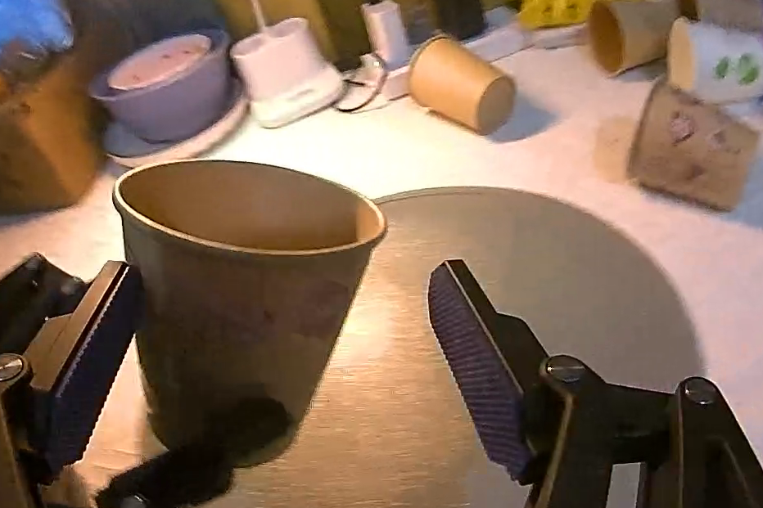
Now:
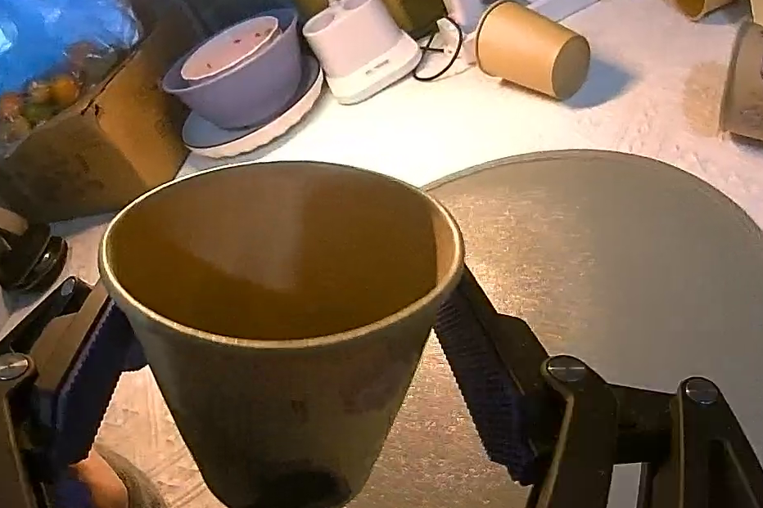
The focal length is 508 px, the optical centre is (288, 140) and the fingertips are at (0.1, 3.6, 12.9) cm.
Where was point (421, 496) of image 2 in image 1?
[331, 497]
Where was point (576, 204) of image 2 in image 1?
[485, 236]
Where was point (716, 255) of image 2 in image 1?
[619, 289]
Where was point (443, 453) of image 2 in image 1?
[351, 458]
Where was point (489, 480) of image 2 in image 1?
[399, 484]
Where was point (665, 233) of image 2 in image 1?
[568, 267]
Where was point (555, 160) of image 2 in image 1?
[465, 195]
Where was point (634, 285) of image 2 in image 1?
[536, 312]
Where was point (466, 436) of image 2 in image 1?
[374, 443]
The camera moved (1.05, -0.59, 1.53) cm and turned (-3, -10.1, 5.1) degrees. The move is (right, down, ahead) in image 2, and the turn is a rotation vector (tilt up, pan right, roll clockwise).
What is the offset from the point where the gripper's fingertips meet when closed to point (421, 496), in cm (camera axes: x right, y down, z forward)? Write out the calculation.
In image 1: (331, 497)
Lens distortion: too large to triangulate
Depth ≈ 18.9 cm
Right of the camera ≈ 6.2 cm
Down from the camera ≈ 16.7 cm
From the fingertips = (right, down, depth) − fingertips = (6.2, 16.7, 18.9) − (0.1, 3.6, 12.9) = (6.1, 13.1, 6.0) cm
Between the fingers? no
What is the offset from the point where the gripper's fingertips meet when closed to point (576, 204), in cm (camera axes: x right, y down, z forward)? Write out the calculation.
In image 1: (485, 236)
Lens distortion: too large to triangulate
Depth ≈ 27.4 cm
Right of the camera ≈ 17.7 cm
Down from the camera ≈ 4.0 cm
From the fingertips = (right, down, depth) − fingertips = (17.7, 4.0, 27.4) − (0.1, 3.6, 12.9) = (17.6, 0.4, 14.5) cm
Between the fingers? no
